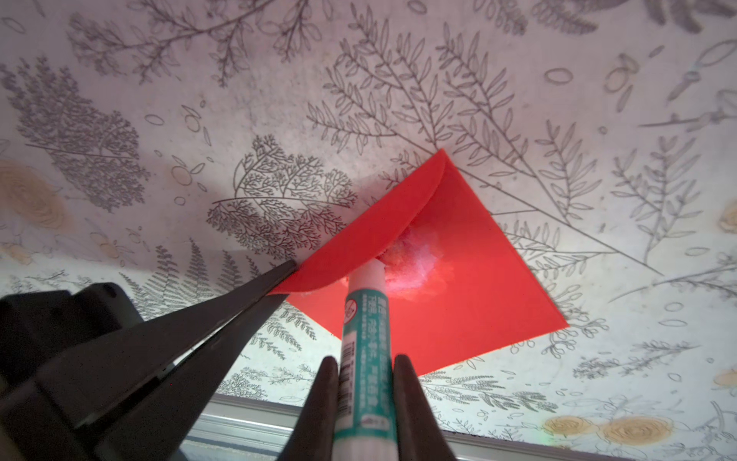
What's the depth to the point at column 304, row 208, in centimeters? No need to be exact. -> 11
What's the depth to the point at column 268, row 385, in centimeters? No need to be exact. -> 19
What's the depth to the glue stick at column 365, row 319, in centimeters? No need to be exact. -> 9
